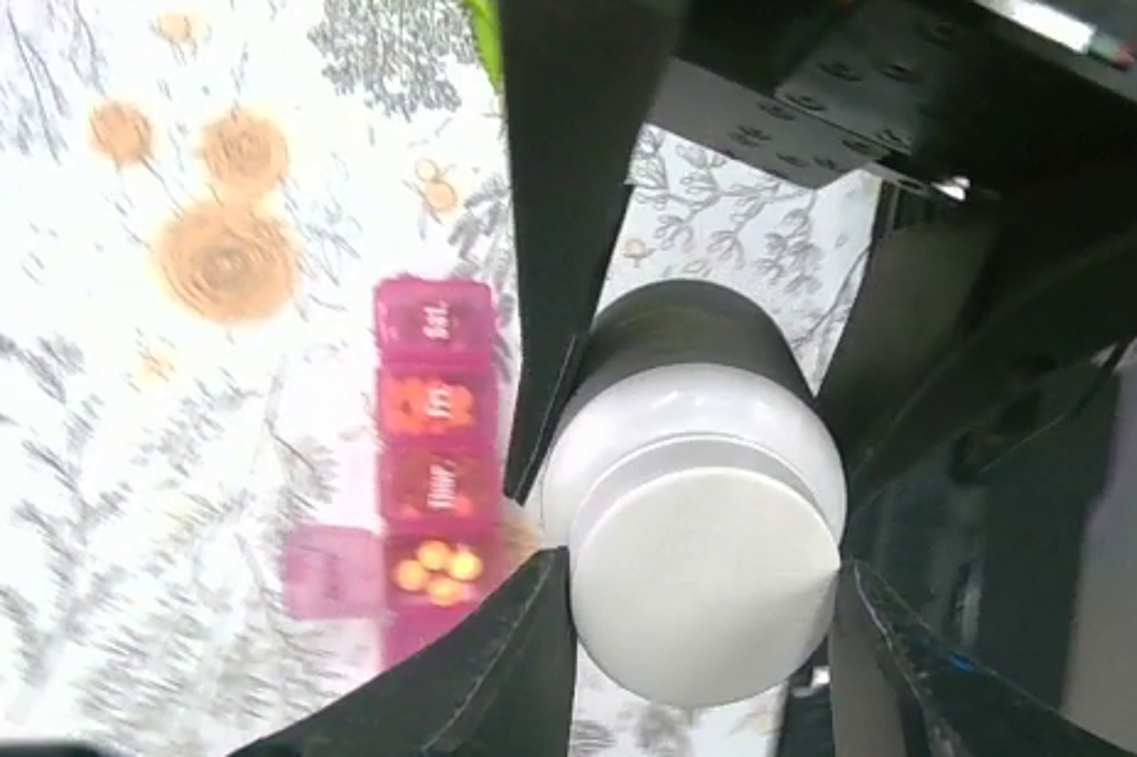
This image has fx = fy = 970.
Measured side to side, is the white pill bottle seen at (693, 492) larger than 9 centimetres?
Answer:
no
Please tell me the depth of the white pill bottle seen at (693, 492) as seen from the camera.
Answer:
about 131 millimetres
